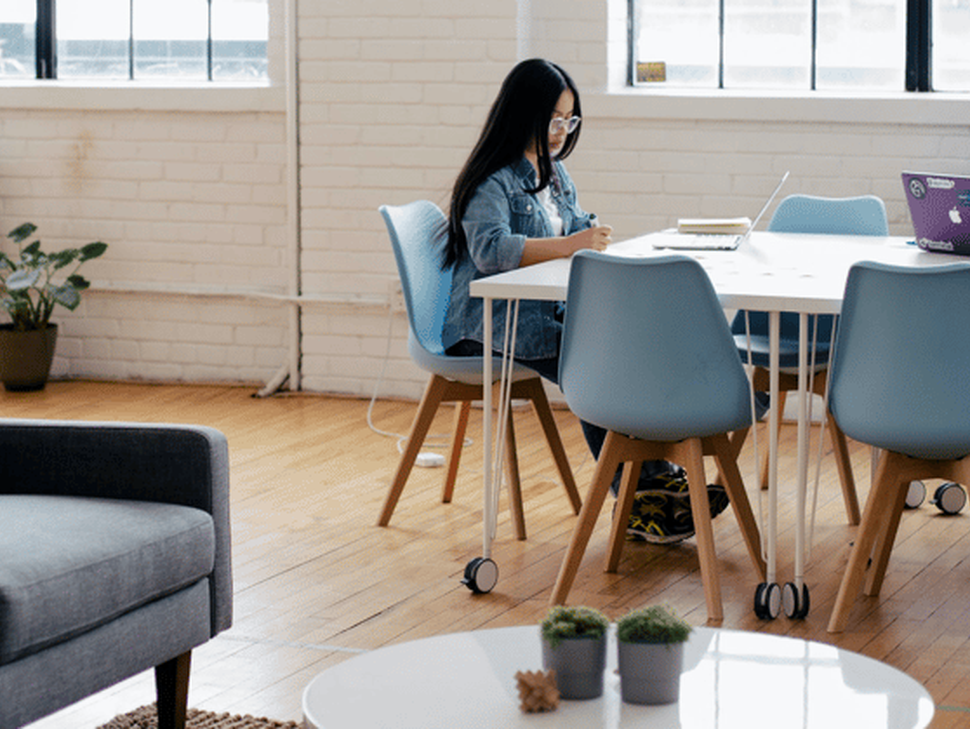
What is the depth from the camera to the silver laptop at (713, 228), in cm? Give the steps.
Edge pixels: (652, 241), (788, 180)
True size parallel to the image plane ~ 36.8 cm
Size in pixels = sqrt((788 - 652)**2 + (241 - 180)**2) = 149 px
Focal length ~ 1830 px
Distance from the camera = focal length * true size / size in pixels = 1830 * 36.8 / 149 = 452.0 cm
